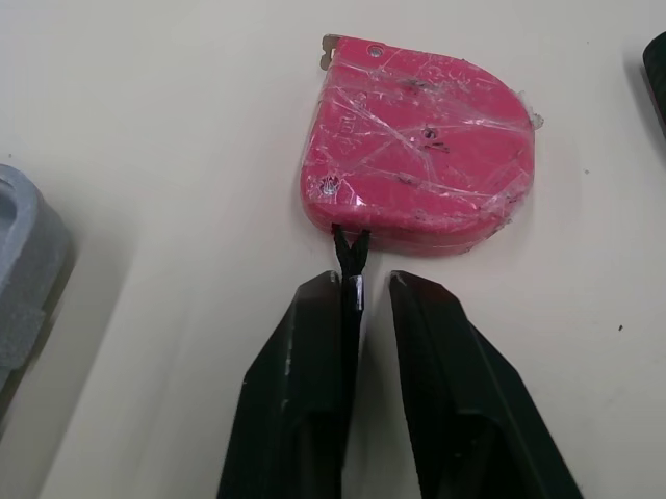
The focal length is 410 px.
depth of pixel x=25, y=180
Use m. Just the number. 0.089
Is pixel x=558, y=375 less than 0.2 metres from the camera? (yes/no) yes
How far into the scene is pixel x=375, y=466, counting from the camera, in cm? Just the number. 8.2
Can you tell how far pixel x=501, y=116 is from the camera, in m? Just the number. 0.106
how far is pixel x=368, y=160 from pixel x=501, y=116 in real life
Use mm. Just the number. 39
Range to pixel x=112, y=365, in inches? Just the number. 3.6
